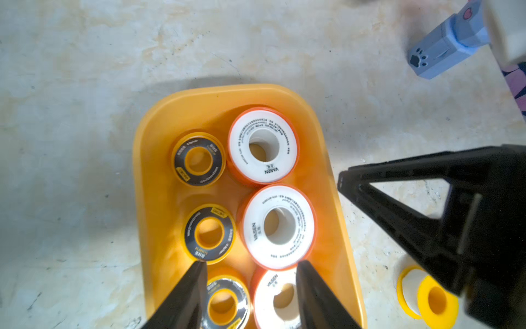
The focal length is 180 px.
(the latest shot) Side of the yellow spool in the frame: right.
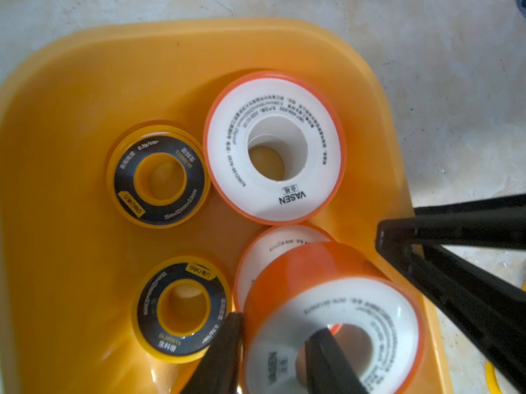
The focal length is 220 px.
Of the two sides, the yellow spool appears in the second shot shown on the left.
